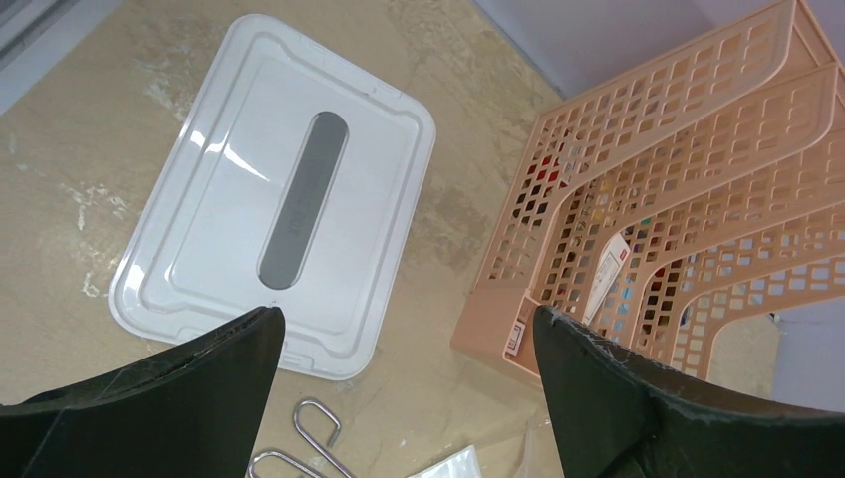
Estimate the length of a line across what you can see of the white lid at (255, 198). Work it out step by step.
Physical span ≈ 21.3 cm
Edge pixels: (167, 159), (398, 263)
Span in the image = √((398 − 167)² + (263 − 159)²) = 253 px
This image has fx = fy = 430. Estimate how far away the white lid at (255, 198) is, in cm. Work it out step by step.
Distance from the camera = focal length × physical span / span in the image = 430 × 21.3 / 253 = 36.2 cm
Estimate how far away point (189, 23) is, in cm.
35.8
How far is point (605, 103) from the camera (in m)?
0.45
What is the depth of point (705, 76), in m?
0.35
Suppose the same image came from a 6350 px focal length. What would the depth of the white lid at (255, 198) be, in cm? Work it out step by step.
Distance from the camera = focal length × physical span / span in the image = 6350 × 21.3 / 253 = 534.6 cm
